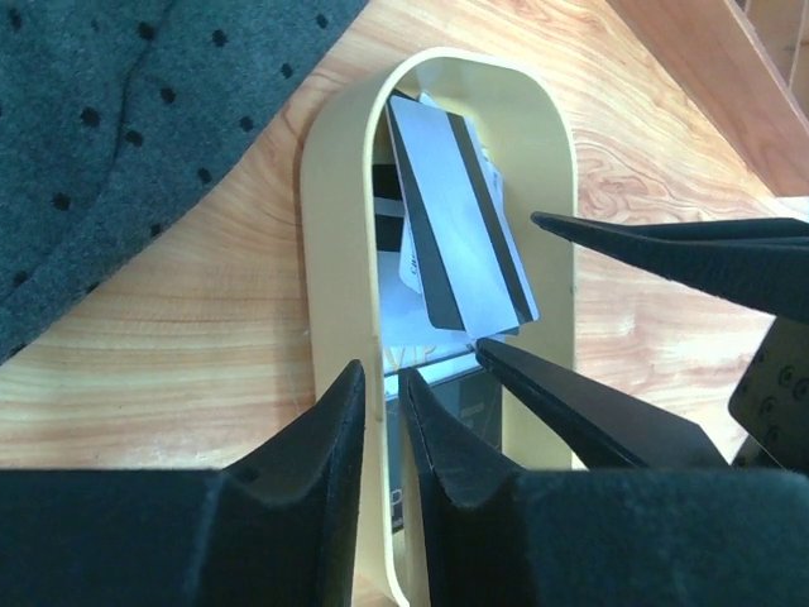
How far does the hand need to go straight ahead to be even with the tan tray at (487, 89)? 11 centimeters.
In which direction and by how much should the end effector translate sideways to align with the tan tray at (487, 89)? Right 4 centimeters.
